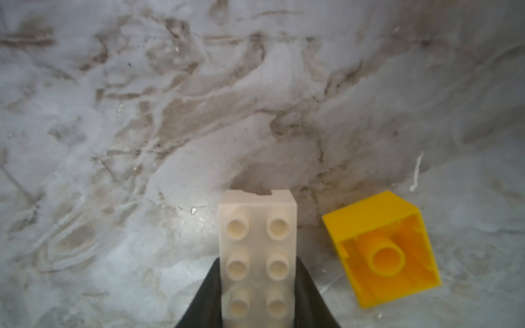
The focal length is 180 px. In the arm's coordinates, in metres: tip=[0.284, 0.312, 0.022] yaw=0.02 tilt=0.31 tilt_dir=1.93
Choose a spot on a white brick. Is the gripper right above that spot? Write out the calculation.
White brick: pixel (257, 255)
Spot straight below the gripper: (259, 267)
Offset right in the image ≈ 0.000 m
Offset up in the image ≈ 0.018 m
Image right, in the arm's axes = (cos(yaw), sin(yaw)) = (cos(0.02), sin(0.02)) = (1.000, 0.020)
Image up, in the arm's axes = (-sin(yaw), cos(yaw)) = (-0.020, 1.000)
Move = offset right × image right + offset up × image up = 0.000 × (1.000, 0.020) + 0.018 × (-0.020, 1.000) = (0.000, 0.018) m
Goal = tip + move = (0.284, 0.312) + (0.000, 0.018) = (0.284, 0.330) m
Distance to move = √(0.000² + 0.018²) = 0.018 m
Lined up (within 0.02 m)? 0.018 < 0.02, so yes
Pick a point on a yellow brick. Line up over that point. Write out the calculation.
Yellow brick: pixel (383, 249)
Spot straight below the gripper: (259, 267)
Offset right in the image ≈ 0.051 m
Offset up in the image ≈ 0.021 m
Image right, in the arm's axes = (cos(yaw), sin(yaw)) = (cos(0.02), sin(0.02)) = (1.000, 0.020)
Image up, in the arm's axes = (-sin(yaw), cos(yaw)) = (-0.020, 1.000)
Move = offset right × image right + offset up × image up = 0.051 × (1.000, 0.020) + 0.021 × (-0.020, 1.000) = (0.051, 0.022) m
Goal = tip + move = (0.284, 0.312) + (0.051, 0.022) = (0.335, 0.334) m
Distance to move = √(0.051² + 0.022²) = 0.056 m
Lined up before the move (within 0.02 m)? 0.056 ≥ 0.02, so no
